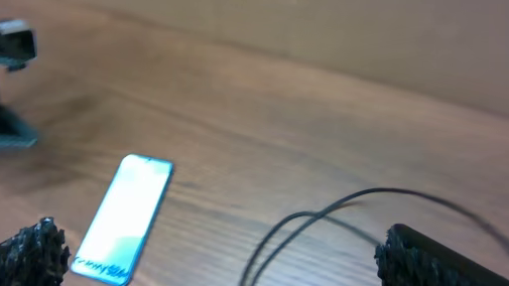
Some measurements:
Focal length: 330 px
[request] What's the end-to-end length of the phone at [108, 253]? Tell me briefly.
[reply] Somewhere around 15.9 centimeters.
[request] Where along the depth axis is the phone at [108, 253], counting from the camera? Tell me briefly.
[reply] Around 38.6 centimeters.
